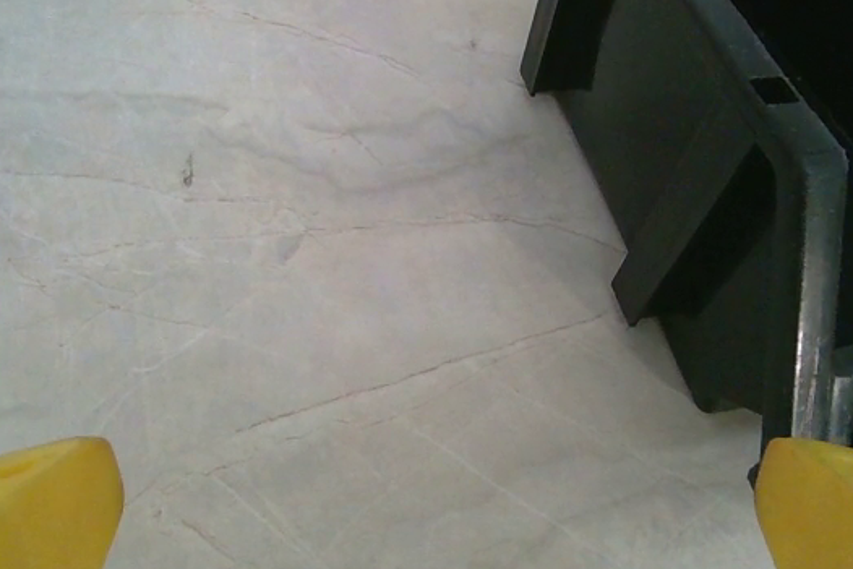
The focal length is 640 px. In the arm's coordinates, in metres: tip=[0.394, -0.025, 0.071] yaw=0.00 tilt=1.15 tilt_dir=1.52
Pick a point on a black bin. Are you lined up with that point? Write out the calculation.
Black bin: at (746, 31)
Spot straight below the gripper: (412, 563)
Error right in the image ≈ 0.058 m
Error up in the image ≈ 0.075 m
Image right, in the arm's axes = (cos(yaw), sin(yaw)) = (cos(0.00), sin(0.00)) = (1.000, 0.000)
Image up, in the arm's axes = (-sin(yaw), cos(yaw)) = (0.000, 1.000)
Move = error right × image right + error up × image up = 0.058 × (1.000, 0.000) + 0.075 × (0.000, 1.000) = (0.058, 0.075) m
New position = tip + move = (0.394, -0.025) + (0.058, 0.075) = (0.452, 0.050) m
Length of the move = √(0.058² + 0.075²) = 0.095 m
Lined up (within 0.02 m)? 0.095 ≥ 0.02, so no
